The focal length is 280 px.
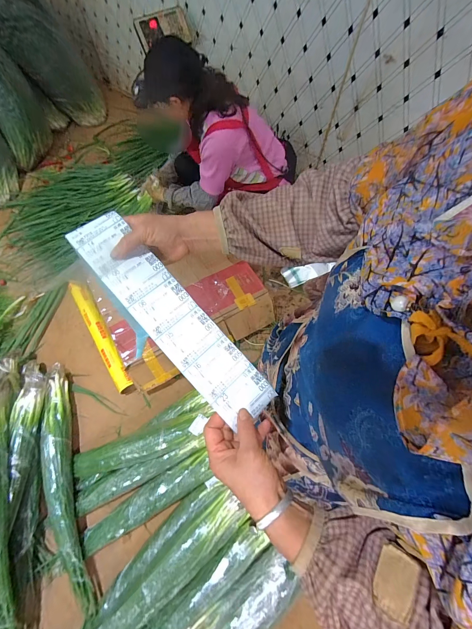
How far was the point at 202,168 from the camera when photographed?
39.98 inches

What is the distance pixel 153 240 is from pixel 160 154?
1.36 m

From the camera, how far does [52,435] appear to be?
1.02 metres

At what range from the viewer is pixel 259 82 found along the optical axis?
1.32 m

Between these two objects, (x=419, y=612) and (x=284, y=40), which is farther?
(x=284, y=40)

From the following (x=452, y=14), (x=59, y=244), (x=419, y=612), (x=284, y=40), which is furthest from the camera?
(x=59, y=244)

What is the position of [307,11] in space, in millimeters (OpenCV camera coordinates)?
(268, -1148, 1019)

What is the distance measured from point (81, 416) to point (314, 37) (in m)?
1.79

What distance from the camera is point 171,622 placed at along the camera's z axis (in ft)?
2.82

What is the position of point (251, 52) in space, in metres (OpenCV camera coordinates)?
(0.068, -1.214, 1.241)

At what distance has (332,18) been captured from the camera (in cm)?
99.1

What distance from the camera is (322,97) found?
1.22 metres

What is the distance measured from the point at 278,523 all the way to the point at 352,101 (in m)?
1.47

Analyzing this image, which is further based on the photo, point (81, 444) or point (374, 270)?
point (81, 444)

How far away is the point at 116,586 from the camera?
90.5 cm

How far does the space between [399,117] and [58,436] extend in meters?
1.80

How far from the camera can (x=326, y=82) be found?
1.17 metres

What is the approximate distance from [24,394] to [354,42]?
179.3 cm

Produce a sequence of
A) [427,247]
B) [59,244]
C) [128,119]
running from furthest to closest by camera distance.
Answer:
1. [128,119]
2. [59,244]
3. [427,247]

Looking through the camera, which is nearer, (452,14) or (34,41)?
(452,14)

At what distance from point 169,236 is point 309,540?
355 millimetres

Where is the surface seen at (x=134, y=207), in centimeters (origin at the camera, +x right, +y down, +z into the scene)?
(-48.0, -50.5, 127.0)

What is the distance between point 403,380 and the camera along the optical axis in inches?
7.41
